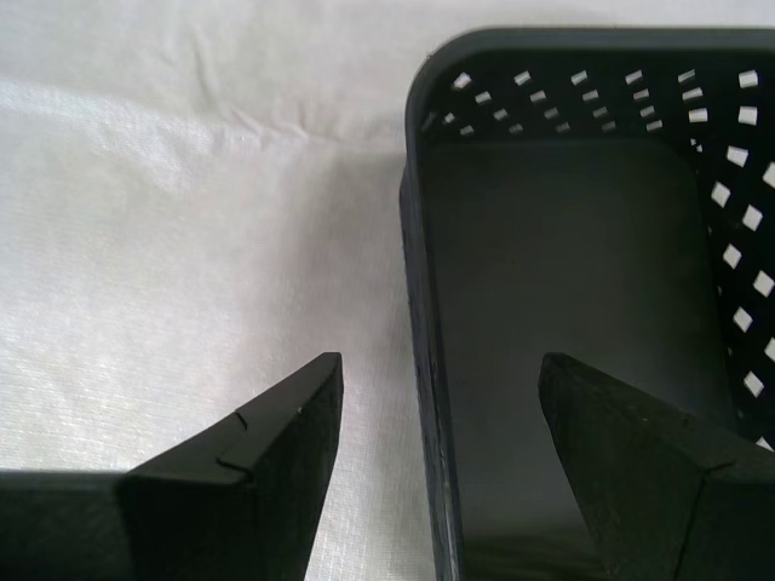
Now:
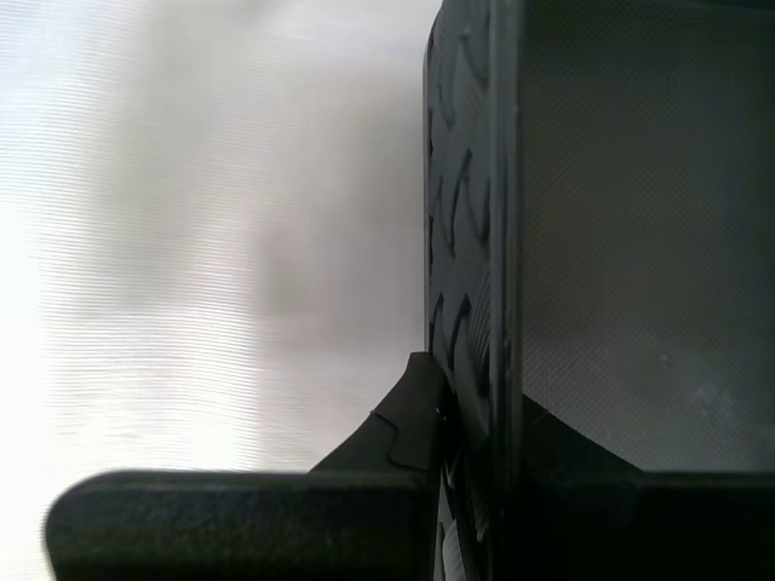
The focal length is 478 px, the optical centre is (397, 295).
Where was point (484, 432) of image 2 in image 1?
on the gripper
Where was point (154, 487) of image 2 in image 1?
on the gripper
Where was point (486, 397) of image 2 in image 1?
on the gripper
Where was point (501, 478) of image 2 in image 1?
on the gripper
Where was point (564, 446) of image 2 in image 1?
on the gripper
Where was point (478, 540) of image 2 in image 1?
on the gripper
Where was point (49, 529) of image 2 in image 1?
on the gripper
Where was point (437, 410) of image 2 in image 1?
on the gripper
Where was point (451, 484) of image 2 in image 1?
on the gripper
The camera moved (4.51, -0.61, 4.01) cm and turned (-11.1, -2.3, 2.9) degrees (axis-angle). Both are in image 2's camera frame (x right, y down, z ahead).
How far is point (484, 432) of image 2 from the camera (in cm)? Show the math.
Match in image 1: it moves with the camera, so can't triangulate
Depth by eye ~ 7.2 cm
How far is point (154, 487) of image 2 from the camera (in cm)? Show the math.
Match in image 1: it moves with the camera, so can't triangulate
Depth by eye ~ 3.4 cm
